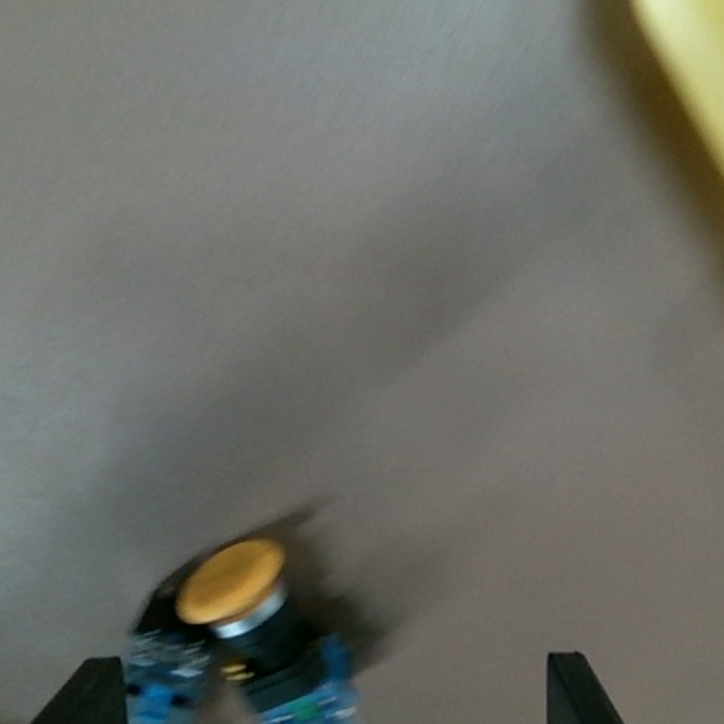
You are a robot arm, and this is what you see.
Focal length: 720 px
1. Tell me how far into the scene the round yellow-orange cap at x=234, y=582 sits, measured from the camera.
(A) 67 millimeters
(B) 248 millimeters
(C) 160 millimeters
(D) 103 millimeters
B
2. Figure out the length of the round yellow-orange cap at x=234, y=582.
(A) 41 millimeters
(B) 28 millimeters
A
